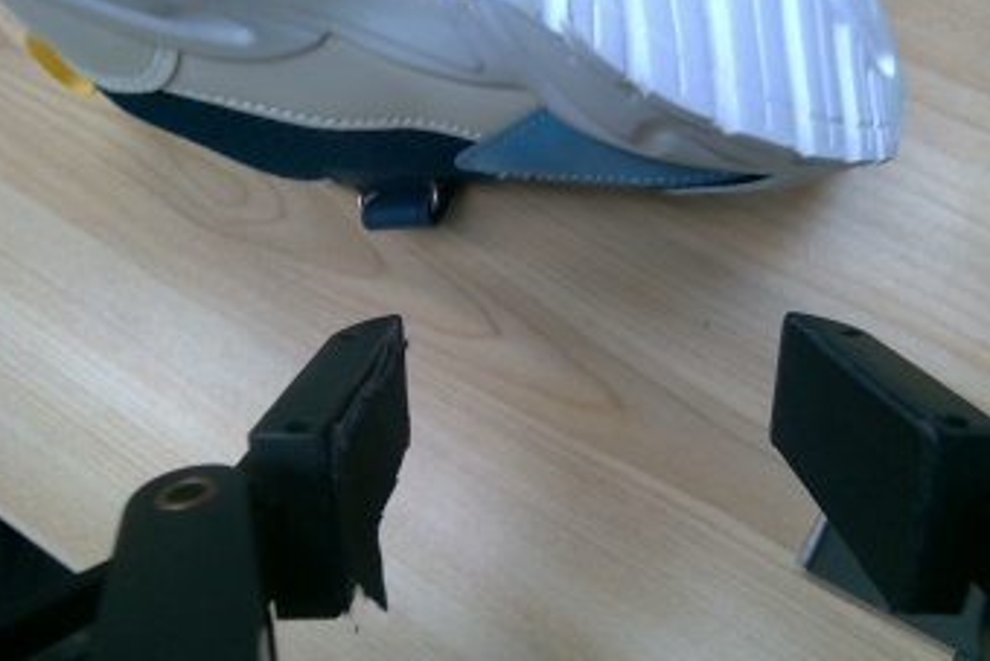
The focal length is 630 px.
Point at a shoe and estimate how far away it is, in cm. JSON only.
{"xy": [391, 77], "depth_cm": 12.5}
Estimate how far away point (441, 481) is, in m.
0.174
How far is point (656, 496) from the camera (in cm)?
16.8
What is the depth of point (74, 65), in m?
0.133
